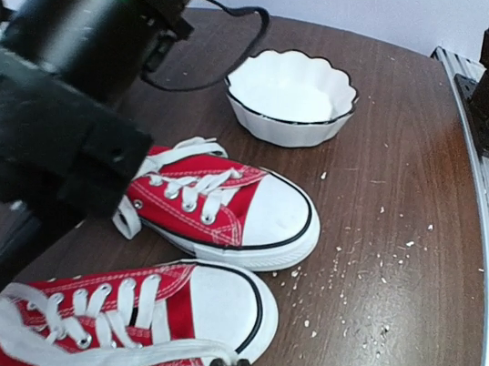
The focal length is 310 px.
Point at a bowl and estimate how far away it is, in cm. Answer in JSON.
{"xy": [290, 97], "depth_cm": 33.2}
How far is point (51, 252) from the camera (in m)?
0.246
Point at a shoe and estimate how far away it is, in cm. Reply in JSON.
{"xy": [132, 334], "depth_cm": 16.4}
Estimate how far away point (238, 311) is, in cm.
17.2
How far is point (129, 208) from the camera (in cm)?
21.9
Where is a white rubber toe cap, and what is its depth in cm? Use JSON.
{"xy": [278, 214], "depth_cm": 20.7}
